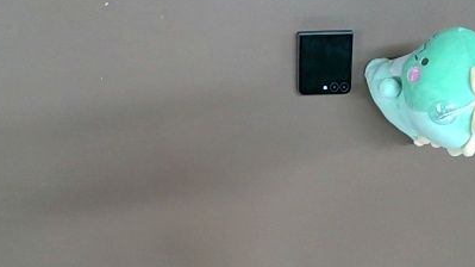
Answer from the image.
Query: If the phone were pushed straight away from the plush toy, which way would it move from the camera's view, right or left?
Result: Left.
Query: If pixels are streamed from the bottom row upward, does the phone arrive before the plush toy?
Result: No.
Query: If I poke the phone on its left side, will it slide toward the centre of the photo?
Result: No.
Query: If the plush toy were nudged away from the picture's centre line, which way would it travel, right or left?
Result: Right.
